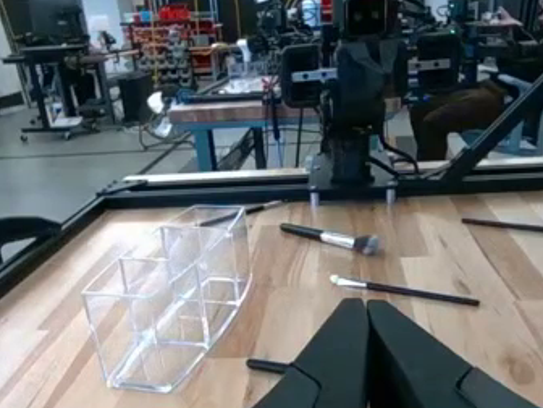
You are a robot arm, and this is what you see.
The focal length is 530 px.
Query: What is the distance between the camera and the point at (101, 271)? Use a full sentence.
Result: The point at (101, 271) appears at a camera distance of 59.3 cm.
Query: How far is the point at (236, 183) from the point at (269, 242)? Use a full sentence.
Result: Going straight from the point at (236, 183) to the point at (269, 242) covers 21.2 cm.
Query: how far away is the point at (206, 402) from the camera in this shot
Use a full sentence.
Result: Measured from the camera, the point at (206, 402) is 36.0 cm away.
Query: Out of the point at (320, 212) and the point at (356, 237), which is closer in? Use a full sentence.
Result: Weighing the point at (320, 212) against the point at (356, 237) for camera distance, the nearer is the point at (356, 237).
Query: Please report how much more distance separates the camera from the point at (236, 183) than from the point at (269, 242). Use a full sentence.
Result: Taking the point at (269, 242) as the reference, the point at (236, 183) is farther away by 19.1 cm.
